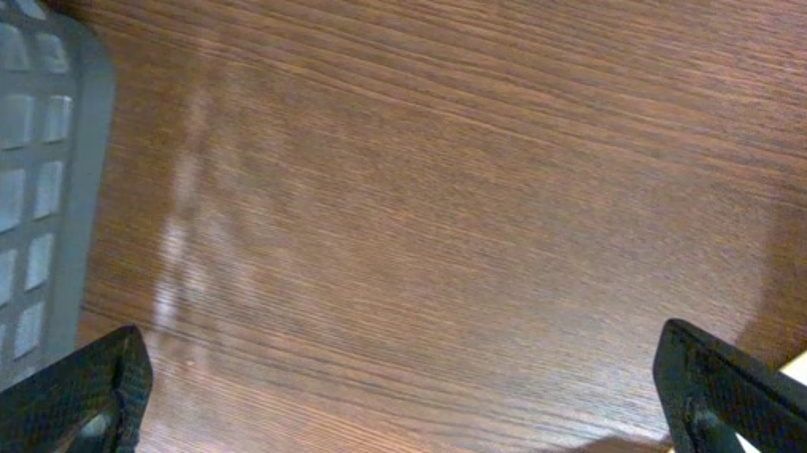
which way in the cam pic up or down so the jaws face the grey basket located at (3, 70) up
Please estimate how far the grey basket lies ahead of the gripper tips along its pointing axis. (Unit: mm) Leave out the unit. 124
Tell me the sideways offset of the grey basket relative to the end effector. (Unit: mm) Leave out the unit. Count left as positive. 156
